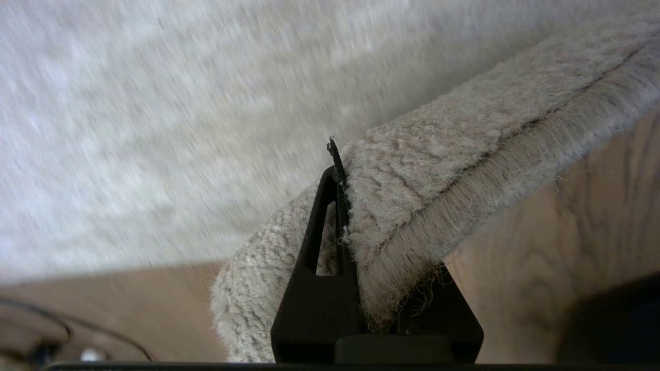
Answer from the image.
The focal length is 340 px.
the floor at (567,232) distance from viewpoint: 37.0 cm
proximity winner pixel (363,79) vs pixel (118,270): pixel (363,79)
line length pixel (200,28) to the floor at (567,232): 41.7 cm
